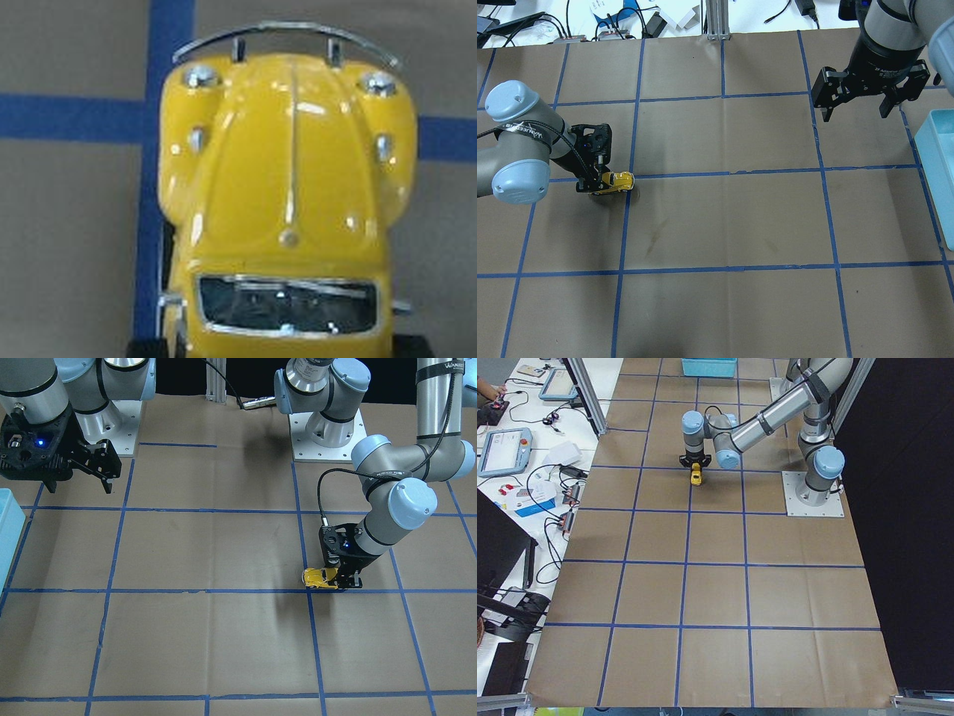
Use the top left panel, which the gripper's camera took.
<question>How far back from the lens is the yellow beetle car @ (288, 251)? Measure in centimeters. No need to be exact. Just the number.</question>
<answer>15</answer>
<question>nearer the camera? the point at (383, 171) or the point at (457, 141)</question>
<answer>point at (383, 171)</answer>
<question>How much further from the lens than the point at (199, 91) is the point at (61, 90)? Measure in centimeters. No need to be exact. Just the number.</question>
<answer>4</answer>
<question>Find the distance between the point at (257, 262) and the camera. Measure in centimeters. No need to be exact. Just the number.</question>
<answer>15</answer>
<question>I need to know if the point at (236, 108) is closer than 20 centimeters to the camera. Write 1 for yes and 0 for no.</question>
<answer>1</answer>
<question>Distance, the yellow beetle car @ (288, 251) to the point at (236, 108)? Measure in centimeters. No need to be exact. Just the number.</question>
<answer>3</answer>
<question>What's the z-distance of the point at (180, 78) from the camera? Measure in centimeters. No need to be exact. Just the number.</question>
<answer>16</answer>
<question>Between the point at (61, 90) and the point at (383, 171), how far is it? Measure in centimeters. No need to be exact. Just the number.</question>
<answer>8</answer>
